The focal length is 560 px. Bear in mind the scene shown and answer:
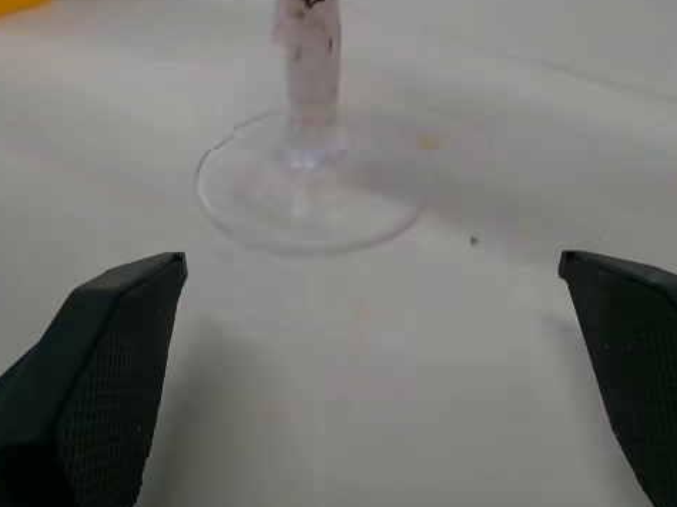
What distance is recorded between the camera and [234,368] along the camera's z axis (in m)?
0.115

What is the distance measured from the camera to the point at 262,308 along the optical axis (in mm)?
128

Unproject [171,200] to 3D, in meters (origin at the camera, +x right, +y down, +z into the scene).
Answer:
(-0.047, -0.015, 0.158)

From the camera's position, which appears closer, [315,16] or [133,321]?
[133,321]

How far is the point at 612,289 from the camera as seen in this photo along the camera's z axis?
0.088m

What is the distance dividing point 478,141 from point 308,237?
7.0 cm

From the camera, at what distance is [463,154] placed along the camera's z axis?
174 mm

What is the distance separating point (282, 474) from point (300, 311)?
3.9 cm

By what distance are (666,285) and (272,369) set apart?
72 millimetres

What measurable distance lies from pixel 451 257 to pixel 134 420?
8.9cm

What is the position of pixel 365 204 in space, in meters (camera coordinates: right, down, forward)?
(0.008, -0.014, 0.157)

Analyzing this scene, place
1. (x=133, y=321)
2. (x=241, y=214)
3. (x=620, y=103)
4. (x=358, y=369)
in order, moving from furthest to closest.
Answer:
(x=620, y=103), (x=241, y=214), (x=358, y=369), (x=133, y=321)

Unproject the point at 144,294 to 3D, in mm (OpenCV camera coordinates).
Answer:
(-28, 6, 81)

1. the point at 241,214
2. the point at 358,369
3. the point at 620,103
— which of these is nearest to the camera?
the point at 358,369

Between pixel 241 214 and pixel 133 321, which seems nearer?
pixel 133 321

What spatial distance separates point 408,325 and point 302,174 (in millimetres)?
63

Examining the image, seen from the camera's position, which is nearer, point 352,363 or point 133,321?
point 133,321

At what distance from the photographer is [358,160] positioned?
0.172m

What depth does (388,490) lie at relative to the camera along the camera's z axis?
0.097 meters

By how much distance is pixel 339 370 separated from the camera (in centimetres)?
11.6

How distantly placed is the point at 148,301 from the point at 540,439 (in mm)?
68

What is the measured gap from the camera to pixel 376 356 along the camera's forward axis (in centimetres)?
11.8

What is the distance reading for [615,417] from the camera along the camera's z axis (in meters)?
0.086
